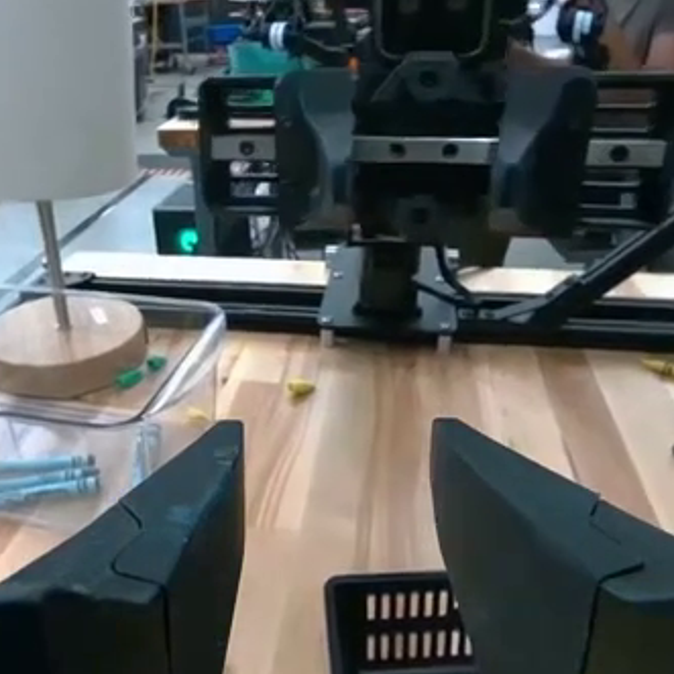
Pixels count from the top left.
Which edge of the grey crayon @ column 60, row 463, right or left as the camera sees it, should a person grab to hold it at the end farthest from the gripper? Left.
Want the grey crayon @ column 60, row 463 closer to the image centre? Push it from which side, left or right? Left.
